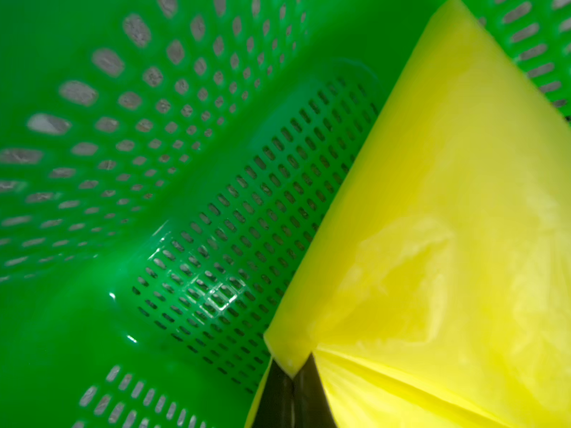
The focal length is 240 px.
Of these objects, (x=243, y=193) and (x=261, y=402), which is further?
(x=243, y=193)

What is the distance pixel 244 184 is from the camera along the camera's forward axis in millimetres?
171

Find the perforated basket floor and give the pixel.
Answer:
(141, 186)

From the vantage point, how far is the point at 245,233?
0.591 ft

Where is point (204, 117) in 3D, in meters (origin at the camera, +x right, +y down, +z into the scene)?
(-0.044, -0.049, 0.133)

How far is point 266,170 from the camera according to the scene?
170mm

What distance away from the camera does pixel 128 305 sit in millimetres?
176

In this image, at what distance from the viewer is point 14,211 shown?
9.4cm

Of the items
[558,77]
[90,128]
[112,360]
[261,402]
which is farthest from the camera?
[112,360]

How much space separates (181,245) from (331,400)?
0.438ft

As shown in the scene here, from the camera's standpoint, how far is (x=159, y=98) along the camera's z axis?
107 millimetres

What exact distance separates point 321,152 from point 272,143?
0.119ft

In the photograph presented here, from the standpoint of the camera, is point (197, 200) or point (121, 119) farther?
point (197, 200)

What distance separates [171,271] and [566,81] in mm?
257

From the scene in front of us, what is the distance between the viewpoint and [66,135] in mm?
88

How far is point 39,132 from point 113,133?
0.025m

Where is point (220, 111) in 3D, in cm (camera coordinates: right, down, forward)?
(-3.6, -5.4, 13.6)

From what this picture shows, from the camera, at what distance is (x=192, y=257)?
17.8 cm
